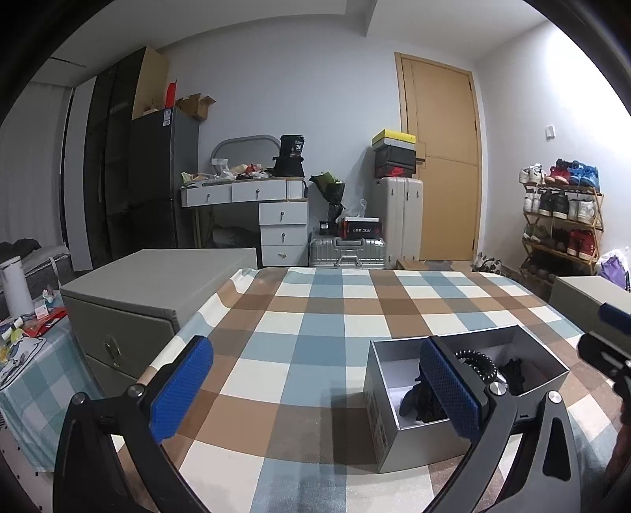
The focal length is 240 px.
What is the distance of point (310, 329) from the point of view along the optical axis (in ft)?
1.107

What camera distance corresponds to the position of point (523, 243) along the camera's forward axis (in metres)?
1.259

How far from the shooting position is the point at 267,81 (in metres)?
1.702

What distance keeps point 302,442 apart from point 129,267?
0.552m

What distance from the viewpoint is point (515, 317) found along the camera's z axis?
1.061 feet

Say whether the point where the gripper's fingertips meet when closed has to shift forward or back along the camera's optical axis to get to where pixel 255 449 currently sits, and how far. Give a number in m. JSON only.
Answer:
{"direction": "forward", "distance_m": 0.021}

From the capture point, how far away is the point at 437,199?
204.4 centimetres

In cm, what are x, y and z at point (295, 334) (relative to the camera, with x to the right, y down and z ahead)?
(-2.9, 8.8, 32.5)

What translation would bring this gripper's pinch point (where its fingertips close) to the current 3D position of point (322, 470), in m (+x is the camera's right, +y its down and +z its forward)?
(0.005, 0.114, 0.004)

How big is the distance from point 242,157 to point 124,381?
1949mm

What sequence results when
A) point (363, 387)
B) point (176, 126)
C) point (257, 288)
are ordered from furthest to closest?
point (176, 126) → point (257, 288) → point (363, 387)

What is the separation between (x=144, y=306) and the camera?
0.288m

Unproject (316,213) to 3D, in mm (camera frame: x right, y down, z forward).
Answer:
(6, -478, 2022)

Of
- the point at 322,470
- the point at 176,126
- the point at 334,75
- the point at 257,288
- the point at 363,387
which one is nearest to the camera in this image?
the point at 322,470

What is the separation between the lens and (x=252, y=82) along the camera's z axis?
5.572 feet

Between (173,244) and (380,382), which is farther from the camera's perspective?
(173,244)

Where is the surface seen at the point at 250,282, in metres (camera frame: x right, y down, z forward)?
(-0.137, 0.027, 0.493)

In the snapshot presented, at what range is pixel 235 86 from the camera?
67.19 inches

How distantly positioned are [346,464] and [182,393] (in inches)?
5.58

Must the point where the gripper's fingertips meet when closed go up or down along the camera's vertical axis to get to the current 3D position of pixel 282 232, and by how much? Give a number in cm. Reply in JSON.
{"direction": "up", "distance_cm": 29.6}

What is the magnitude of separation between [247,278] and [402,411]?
0.398 m

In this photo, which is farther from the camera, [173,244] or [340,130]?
[340,130]

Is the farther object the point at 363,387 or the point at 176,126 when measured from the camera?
the point at 176,126

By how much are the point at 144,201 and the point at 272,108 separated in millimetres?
1358

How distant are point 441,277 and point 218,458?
0.565 m

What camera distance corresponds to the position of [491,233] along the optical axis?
77.04 inches

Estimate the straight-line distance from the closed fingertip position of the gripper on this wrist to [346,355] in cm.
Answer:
16.6
